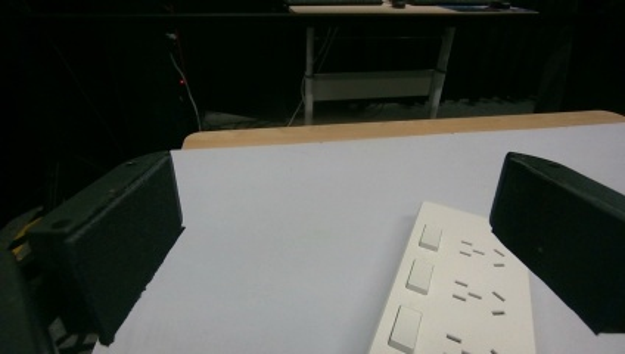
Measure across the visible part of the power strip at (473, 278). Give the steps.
Real size ≈ 9.6 cm
Opposite edges: (395, 278), (528, 278)
Apparent size = 528 - 395 = 133 px
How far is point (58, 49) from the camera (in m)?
1.065
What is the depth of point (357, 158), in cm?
42.1
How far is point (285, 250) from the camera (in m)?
0.280
